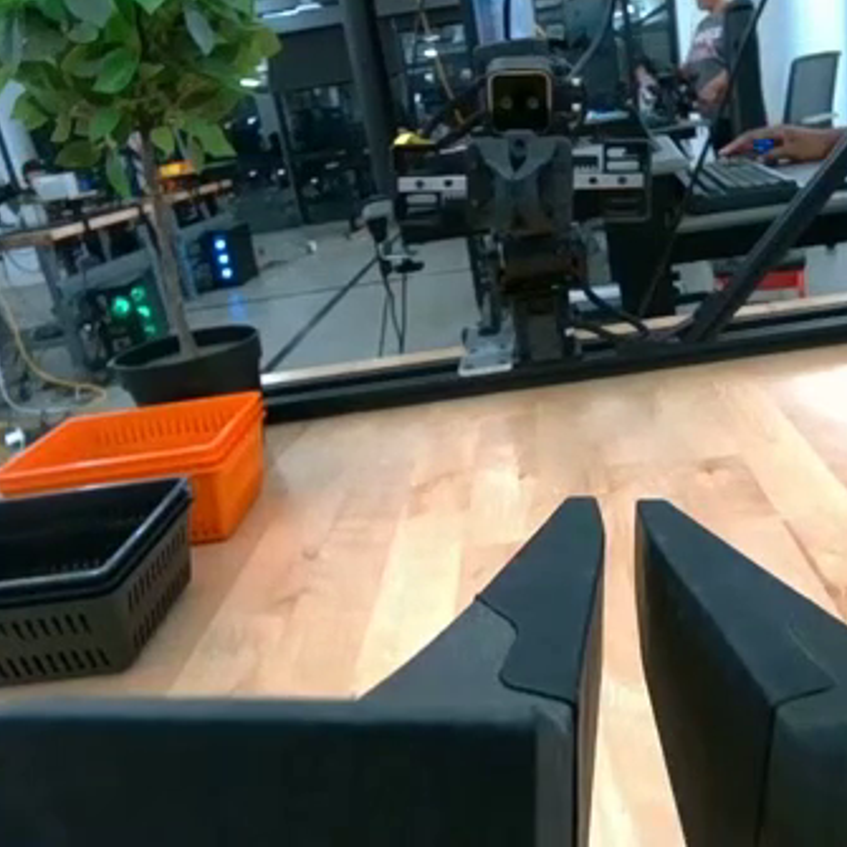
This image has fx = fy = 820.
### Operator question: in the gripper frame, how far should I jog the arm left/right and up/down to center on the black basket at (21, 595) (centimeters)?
Left: 26.3 cm, down: 16.9 cm

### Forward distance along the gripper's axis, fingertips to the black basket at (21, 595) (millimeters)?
Approx. 242 mm

